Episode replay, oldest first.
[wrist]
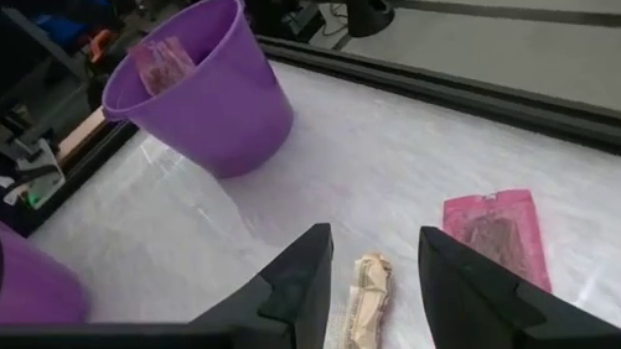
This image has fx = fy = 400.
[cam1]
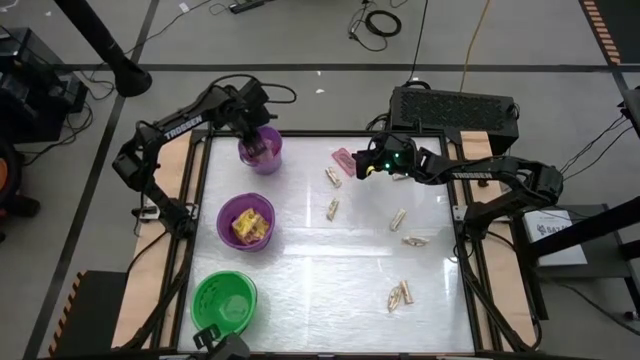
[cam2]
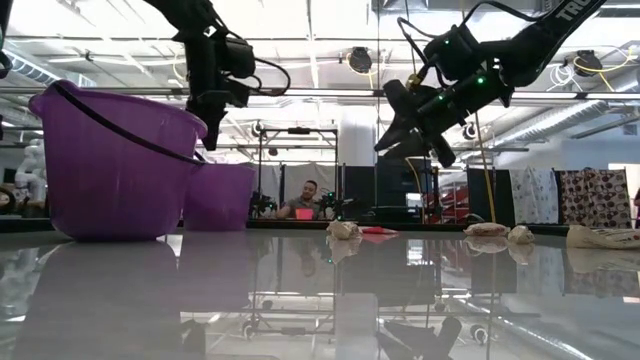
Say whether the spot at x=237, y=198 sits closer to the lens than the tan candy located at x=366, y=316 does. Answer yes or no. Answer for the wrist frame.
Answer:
No.
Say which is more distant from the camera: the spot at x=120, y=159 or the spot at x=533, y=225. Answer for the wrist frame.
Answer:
The spot at x=120, y=159.
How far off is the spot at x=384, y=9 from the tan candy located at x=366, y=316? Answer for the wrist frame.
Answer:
198.2 cm.
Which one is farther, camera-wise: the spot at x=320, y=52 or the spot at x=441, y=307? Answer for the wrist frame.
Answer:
The spot at x=320, y=52.
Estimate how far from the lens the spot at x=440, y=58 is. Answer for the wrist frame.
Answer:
162.9 cm.
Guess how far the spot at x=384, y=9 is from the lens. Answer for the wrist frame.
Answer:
196.4 cm.
